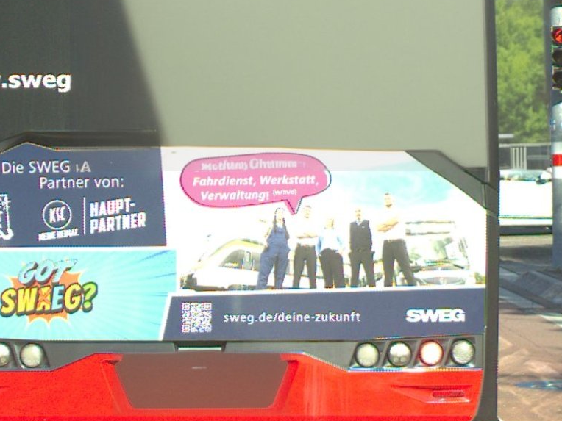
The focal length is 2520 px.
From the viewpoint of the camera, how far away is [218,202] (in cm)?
1094

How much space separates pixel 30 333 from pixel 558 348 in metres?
10.2

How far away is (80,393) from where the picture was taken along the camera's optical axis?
10556 millimetres

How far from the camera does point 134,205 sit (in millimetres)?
10508

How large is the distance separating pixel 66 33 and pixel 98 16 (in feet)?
0.50

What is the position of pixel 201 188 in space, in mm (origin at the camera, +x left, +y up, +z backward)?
(332, 93, -10524)

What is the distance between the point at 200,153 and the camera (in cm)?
1048

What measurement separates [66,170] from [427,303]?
63.4 inches

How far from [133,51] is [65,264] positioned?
931 millimetres

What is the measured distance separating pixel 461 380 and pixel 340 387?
51 centimetres

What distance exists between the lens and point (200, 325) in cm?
1050

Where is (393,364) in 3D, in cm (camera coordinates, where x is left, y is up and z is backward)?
(-47, -65, -1060)

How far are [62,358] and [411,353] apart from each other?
4.79 ft

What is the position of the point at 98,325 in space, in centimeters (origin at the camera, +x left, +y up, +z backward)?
(77, -48, -1053)

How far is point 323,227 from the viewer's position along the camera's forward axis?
1057cm

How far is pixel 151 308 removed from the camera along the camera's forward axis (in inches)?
414

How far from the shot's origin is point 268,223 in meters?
10.5

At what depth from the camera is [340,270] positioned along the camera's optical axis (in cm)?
1057
